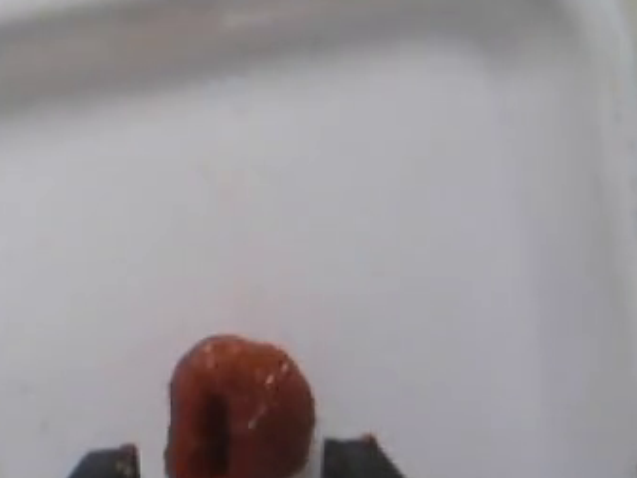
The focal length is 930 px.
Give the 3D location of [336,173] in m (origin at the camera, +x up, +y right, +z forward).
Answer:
(0.011, 0.003, 0.163)

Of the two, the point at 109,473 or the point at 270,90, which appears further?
the point at 270,90

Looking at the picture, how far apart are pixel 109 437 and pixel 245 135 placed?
0.059m

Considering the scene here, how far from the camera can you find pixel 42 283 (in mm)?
159

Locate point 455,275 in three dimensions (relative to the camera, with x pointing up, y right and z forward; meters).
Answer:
(-0.007, 0.024, 0.167)

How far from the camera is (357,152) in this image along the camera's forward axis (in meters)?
0.163

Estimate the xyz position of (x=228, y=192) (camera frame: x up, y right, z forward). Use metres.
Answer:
(0.008, -0.016, 0.162)

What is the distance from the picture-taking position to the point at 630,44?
0.524 feet

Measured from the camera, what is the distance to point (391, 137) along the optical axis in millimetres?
164

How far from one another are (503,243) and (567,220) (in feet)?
0.037

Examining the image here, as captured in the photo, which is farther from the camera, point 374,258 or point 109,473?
point 374,258

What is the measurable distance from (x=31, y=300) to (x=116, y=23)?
5.0 centimetres

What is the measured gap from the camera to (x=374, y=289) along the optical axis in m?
0.166

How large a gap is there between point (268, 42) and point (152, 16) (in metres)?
0.020

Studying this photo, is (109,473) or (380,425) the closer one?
(109,473)

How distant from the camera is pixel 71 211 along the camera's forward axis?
15.9 cm

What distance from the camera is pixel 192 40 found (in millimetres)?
157

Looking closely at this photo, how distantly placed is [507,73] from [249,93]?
44 mm

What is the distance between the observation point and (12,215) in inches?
6.21

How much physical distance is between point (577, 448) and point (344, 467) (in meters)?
0.079

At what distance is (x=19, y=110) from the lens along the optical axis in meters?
0.156
